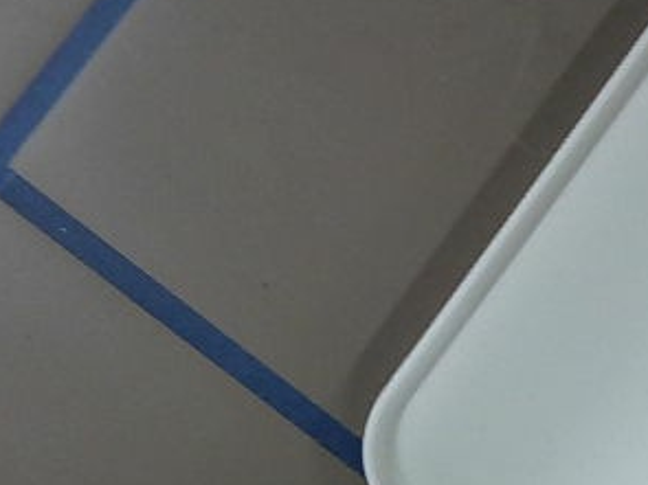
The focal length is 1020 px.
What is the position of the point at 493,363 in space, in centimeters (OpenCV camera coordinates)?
(5.7, 4.0, 33.8)

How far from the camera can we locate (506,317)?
338 millimetres

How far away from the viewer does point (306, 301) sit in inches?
13.52

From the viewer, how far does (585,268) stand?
1.101 ft

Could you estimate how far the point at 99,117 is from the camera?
0.345 m

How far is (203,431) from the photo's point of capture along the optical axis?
34.7cm

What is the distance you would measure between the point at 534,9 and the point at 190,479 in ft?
0.635

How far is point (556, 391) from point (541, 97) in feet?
0.322

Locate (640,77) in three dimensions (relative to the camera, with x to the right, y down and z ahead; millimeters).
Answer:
(102, -54, 330)

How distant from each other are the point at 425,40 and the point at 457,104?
0.074 feet

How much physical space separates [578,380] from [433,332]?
0.177ft

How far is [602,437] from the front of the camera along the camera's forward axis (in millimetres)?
338

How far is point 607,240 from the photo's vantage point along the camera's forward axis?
1.098ft

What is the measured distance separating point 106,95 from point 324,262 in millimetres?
87

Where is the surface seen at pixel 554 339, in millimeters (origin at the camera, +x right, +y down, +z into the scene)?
(78, 32, 337)

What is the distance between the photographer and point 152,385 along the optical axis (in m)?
0.348

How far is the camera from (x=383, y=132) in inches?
13.34
